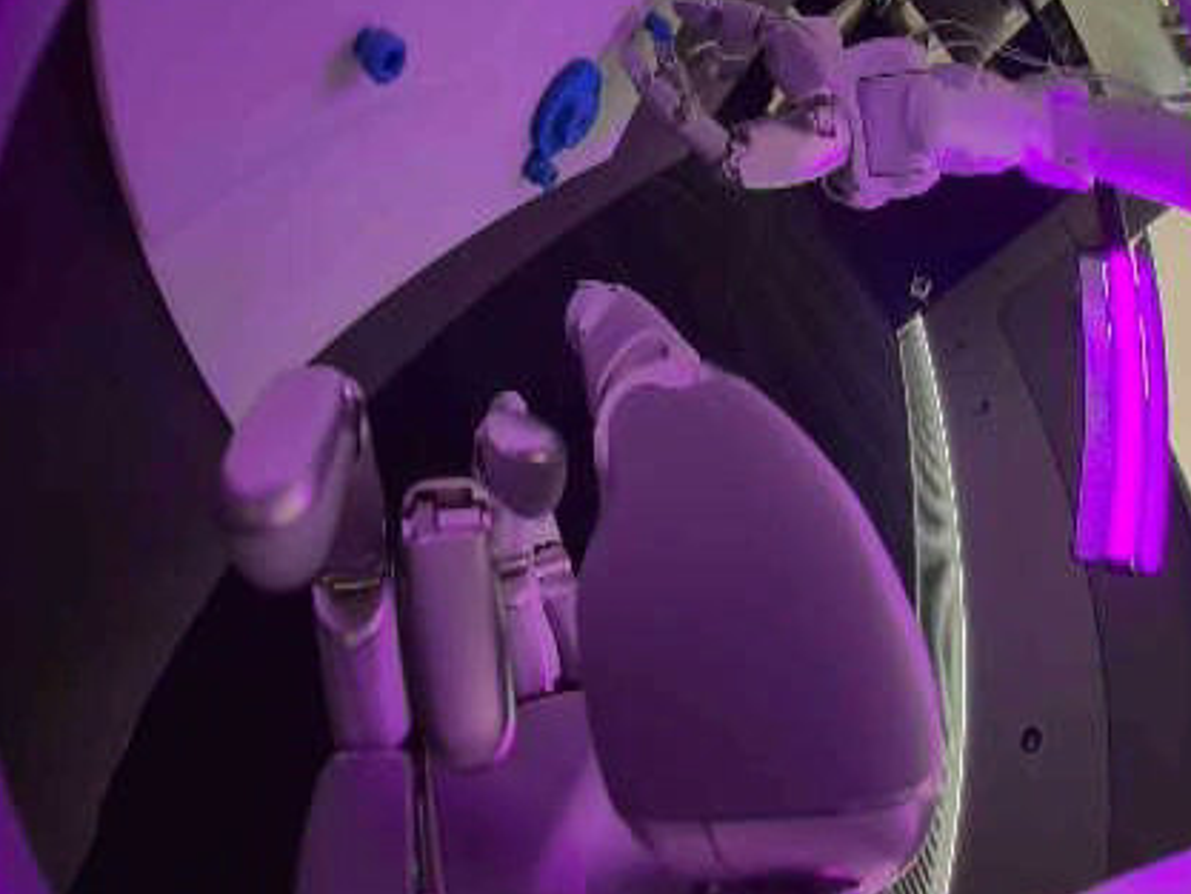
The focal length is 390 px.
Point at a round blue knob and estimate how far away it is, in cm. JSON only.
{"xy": [564, 104], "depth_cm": 20.1}
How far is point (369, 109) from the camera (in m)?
0.10
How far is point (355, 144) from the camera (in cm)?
10.8
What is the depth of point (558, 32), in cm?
15.8
